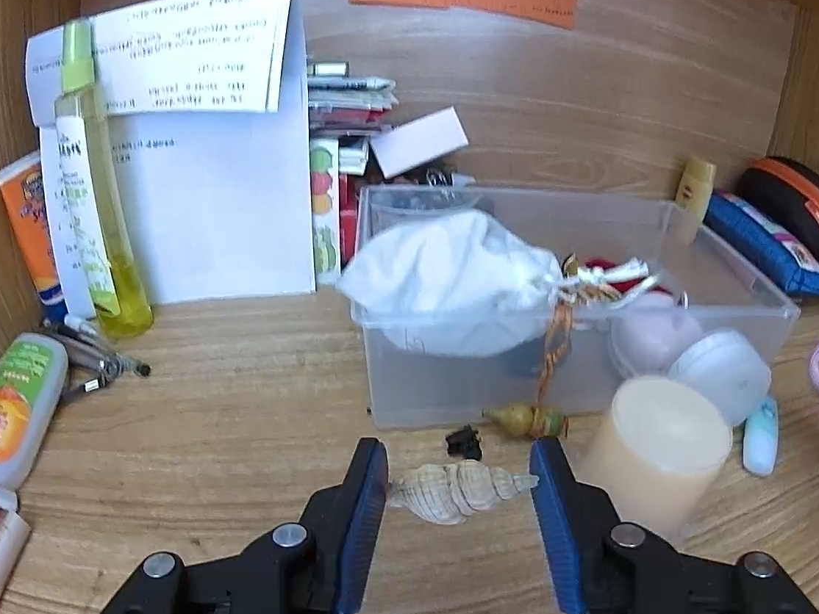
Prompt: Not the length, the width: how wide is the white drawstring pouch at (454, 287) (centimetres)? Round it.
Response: It measures about 8 centimetres.

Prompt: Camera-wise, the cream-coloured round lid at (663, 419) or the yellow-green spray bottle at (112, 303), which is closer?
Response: The cream-coloured round lid is nearer.

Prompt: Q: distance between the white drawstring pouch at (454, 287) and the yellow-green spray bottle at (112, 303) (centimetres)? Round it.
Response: My estimate is 24 centimetres.

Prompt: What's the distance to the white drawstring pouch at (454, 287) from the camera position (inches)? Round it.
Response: I'd say 7 inches.

